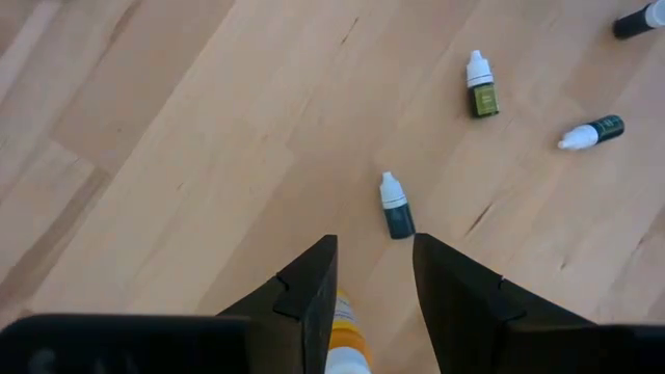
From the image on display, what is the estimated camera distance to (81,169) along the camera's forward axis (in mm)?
223

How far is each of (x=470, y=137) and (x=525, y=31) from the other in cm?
10.4

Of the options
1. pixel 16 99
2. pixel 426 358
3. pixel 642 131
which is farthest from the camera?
pixel 642 131

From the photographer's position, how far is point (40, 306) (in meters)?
0.222

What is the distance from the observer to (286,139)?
24.9 cm

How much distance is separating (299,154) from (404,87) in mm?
98

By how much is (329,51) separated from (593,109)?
0.243 meters

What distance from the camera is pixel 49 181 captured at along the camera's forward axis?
8.67 inches

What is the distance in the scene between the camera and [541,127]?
290 millimetres

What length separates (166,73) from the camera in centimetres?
23.1

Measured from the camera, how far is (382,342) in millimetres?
271

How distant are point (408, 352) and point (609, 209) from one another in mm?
227

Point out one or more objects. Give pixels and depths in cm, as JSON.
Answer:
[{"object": "orange-capped bottle", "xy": [349, 343], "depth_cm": 18.1}]

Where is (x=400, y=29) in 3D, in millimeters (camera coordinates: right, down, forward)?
(51, -126, 262)

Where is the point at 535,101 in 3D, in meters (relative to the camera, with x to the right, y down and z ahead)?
(0.172, -0.077, 0.287)

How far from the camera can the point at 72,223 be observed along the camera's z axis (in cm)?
22.4

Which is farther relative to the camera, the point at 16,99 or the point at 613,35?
the point at 613,35

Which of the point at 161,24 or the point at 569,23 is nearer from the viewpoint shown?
the point at 161,24
